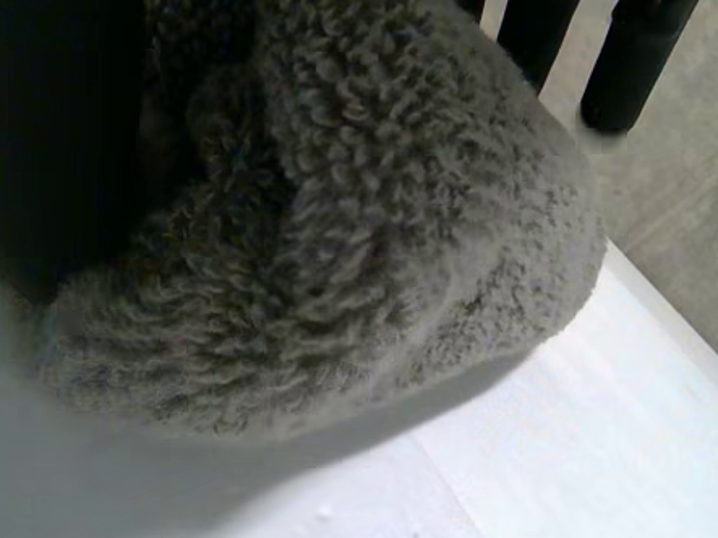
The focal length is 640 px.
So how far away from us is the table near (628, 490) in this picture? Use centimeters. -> 21.8 cm.
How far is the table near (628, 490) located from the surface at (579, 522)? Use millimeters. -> Best guess: 45 mm.
